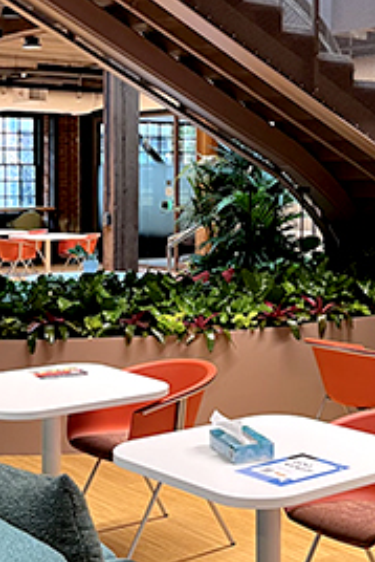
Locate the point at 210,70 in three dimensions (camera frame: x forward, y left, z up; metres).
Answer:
(7.79, -0.18, 1.61)

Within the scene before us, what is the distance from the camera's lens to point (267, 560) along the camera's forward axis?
3207 mm

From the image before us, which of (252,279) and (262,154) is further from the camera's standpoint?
(262,154)

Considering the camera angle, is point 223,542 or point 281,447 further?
point 223,542

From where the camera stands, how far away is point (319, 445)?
11.1ft

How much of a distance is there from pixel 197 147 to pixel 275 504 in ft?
36.6

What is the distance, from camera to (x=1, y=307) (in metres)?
6.06

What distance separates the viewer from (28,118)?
1943 centimetres

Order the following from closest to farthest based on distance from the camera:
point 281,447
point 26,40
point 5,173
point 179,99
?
point 281,447
point 179,99
point 26,40
point 5,173

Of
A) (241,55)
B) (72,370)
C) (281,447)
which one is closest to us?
(281,447)

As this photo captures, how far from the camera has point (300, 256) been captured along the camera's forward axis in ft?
30.5

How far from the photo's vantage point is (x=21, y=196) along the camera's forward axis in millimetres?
19590

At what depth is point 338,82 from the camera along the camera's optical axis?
6.96 meters

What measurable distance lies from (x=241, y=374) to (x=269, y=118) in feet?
8.34

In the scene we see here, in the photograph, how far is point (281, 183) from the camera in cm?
909

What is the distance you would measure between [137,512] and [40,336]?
4.46 feet

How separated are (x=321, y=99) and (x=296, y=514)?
3831mm

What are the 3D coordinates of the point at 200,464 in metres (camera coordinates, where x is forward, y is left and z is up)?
(3.12, -0.04, -0.54)

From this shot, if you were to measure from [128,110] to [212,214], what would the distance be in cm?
165

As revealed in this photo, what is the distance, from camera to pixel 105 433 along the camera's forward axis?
15.5 feet

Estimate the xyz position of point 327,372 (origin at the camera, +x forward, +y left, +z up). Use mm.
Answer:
(5571, -744, -477)

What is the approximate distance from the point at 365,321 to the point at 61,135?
13439 millimetres

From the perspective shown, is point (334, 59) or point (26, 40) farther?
point (26, 40)
